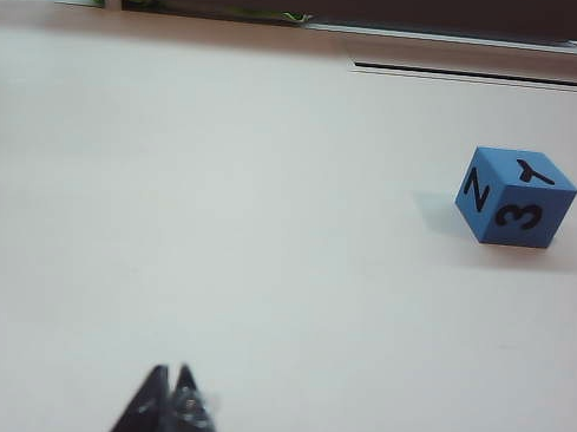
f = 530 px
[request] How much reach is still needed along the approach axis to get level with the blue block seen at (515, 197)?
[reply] 241 mm
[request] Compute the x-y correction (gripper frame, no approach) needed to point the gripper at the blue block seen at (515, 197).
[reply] right: 199 mm / down: 108 mm
